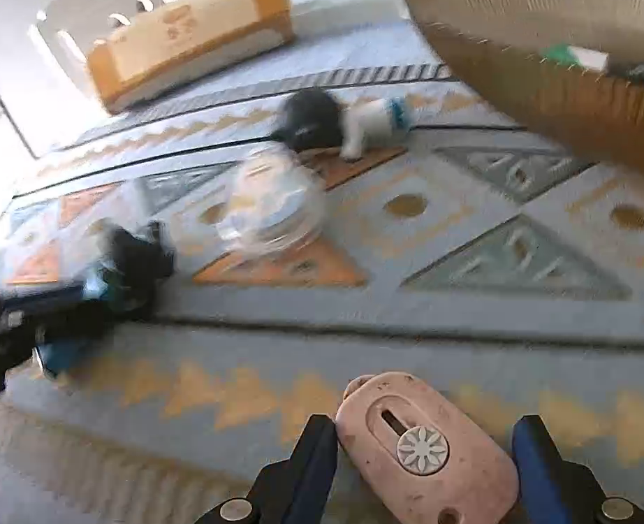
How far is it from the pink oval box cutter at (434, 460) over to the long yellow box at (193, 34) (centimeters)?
38.0 centimeters
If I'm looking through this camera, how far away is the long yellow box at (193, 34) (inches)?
13.3 inches
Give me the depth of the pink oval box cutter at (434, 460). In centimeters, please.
10.0 centimeters
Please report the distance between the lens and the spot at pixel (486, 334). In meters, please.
0.135 meters
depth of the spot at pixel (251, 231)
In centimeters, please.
17.8 centimeters
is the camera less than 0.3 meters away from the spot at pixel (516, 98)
yes
